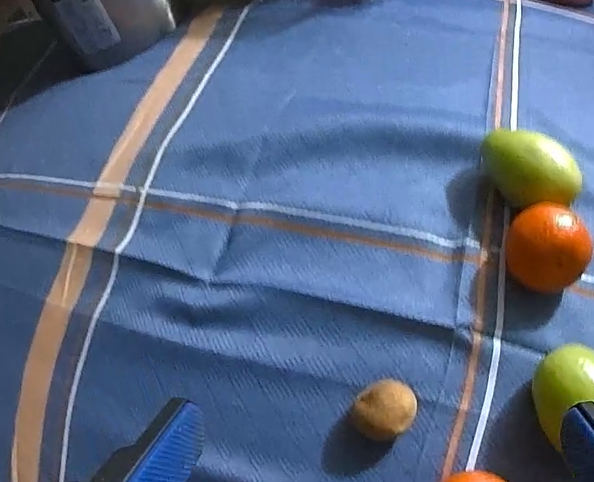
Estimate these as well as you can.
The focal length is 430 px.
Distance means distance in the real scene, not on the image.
[INFO] Euclidean the spot at pixel (x=383, y=37)–the spot at pixel (x=191, y=328): 216 millimetres
[INFO] further back: the spot at pixel (x=498, y=275) or the spot at pixel (x=153, y=109): the spot at pixel (x=153, y=109)
[INFO] farther-by the spot at pixel (x=383, y=37) vs the spot at pixel (x=480, y=235): 73 millimetres
[INFO] the spot at pixel (x=270, y=213)–the spot at pixel (x=480, y=235) distance: 104 millimetres
[INFO] farther object (the spot at pixel (x=191, y=328) | the spot at pixel (x=19, y=283)): the spot at pixel (x=19, y=283)
[INFO] 3D distance between the spot at pixel (x=19, y=283) and the spot at pixel (x=153, y=109): 145 millimetres
[INFO] the spot at pixel (x=270, y=213) depth (from camera): 217 millimetres
